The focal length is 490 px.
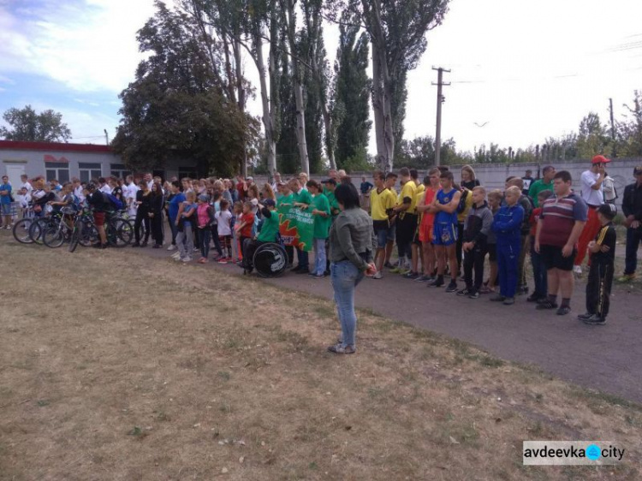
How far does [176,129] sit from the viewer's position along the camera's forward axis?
29047 millimetres

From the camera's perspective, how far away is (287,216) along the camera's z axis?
9898mm

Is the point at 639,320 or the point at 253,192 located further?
the point at 253,192

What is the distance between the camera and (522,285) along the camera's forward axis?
26.8 ft

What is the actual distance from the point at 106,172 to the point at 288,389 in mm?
33844

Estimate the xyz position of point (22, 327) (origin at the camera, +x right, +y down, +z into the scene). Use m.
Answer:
(-3.88, 1.13, 6.42)

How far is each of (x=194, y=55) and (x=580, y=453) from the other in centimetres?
3237

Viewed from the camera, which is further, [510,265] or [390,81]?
[390,81]

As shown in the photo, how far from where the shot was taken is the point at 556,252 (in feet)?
22.4

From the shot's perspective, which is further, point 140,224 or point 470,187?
point 140,224

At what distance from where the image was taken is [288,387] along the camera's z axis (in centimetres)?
462

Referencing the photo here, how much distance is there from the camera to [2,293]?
26.8 ft

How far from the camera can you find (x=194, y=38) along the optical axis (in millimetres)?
31344

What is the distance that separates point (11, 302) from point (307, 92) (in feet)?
80.1

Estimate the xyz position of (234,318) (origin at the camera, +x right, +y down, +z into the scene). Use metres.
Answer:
(-1.18, 1.07, 6.75)

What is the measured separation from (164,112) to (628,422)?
1156 inches

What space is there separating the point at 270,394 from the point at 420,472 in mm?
1620

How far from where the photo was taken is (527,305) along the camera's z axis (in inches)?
291

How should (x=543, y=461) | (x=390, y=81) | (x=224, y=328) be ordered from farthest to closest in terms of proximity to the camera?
(x=390, y=81) > (x=224, y=328) > (x=543, y=461)

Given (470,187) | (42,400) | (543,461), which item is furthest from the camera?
(470,187)

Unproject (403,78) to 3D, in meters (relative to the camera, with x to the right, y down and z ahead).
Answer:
(3.55, -6.96, 21.17)

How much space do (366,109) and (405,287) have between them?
3096 cm

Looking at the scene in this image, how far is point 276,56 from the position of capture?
2628cm
